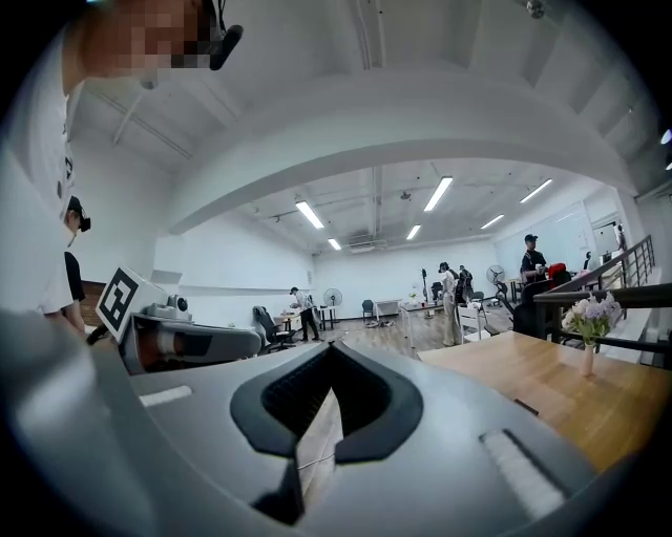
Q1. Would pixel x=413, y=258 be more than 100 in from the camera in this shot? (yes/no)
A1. yes

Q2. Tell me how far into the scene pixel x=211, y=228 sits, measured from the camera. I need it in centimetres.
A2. 235.8

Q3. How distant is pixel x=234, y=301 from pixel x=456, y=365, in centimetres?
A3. 337.1

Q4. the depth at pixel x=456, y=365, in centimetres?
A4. 66.1

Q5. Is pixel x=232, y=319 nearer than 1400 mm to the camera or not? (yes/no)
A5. no

